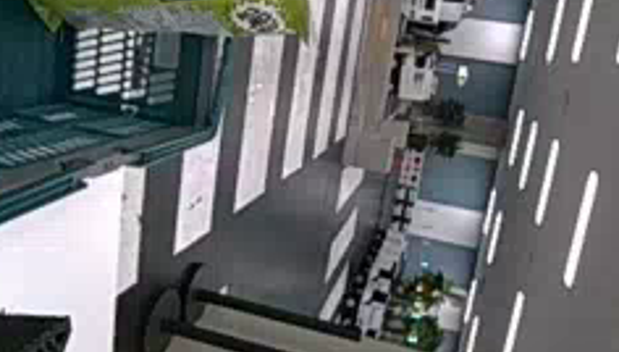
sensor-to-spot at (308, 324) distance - 2.83 m
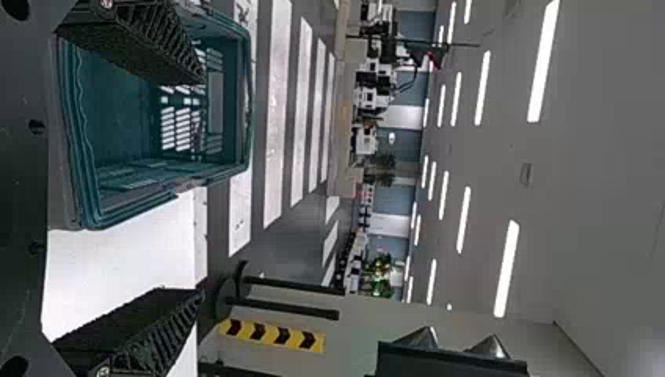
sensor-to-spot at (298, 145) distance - 4.31 m
